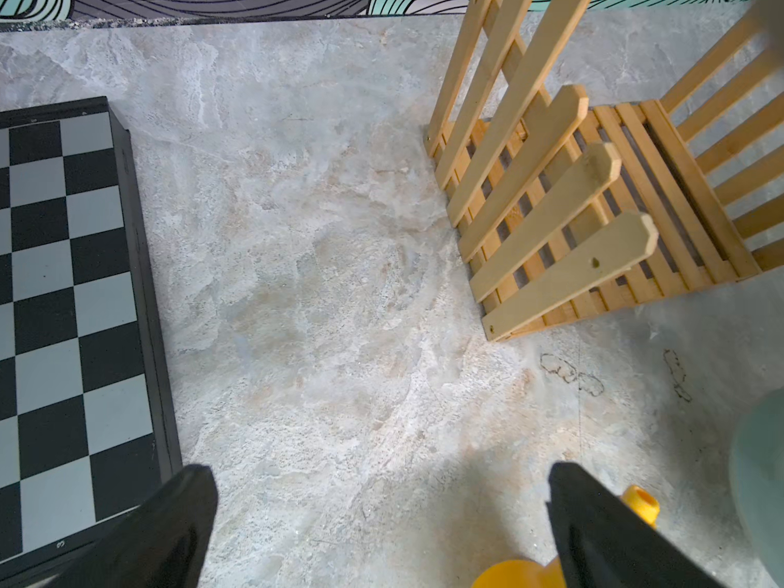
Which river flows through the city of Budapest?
The Danube
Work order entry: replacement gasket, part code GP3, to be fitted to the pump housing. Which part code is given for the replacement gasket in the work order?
The part code given is GP3.
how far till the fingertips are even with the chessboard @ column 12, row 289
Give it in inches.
Roughly 5.7 inches.
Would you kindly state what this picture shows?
The picture shows a checkered board, a wooden slatted rack and a few partly visible objects on a mottled grey surface, with dark gripper fingers in the foreground.
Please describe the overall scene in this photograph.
The photograph looks down on a mottled grey, stone-like surface with a black-and-white checkered board on the left and a slatted wooden rack at the upper right. A pale rounded object is partly visible at the right edge, and a yellow-orange object appears at the bottom. Two dark, blurred gripper fingers extend into the view from the lower edge.
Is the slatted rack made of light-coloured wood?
Yes, the slatted rack is made of light-coloured wood.
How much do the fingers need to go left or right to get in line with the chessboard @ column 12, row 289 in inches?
9.8 inches left, roughly.
